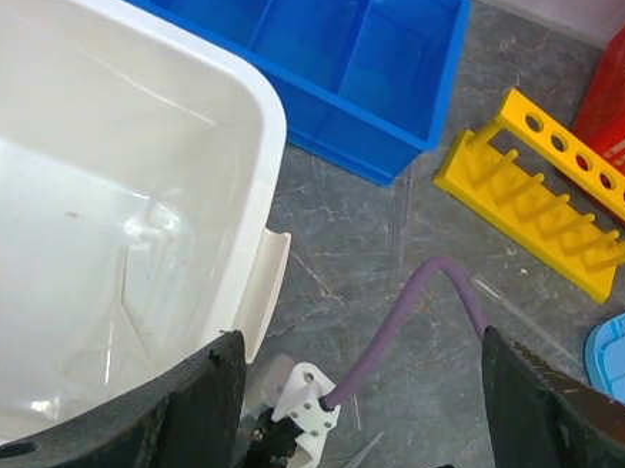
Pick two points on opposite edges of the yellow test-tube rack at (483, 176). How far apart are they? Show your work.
Real size ≈ 11.3 cm
Edge pixels: (523, 245), (595, 155)
Size in the image = √((595 − 523)² + (245 − 155)²) = 115 px
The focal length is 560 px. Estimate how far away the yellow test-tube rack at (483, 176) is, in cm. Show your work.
Depth = focal length × real size ÷ size in the image = 560 × 11.3 ÷ 115 = 55.0 cm
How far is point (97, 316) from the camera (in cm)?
40.6
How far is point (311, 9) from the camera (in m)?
0.566
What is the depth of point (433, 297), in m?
0.531
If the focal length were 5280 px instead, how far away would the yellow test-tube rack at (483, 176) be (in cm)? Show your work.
Depth = focal length × real size ÷ size in the image = 5280 × 11.3 ÷ 115 = 518.8 cm
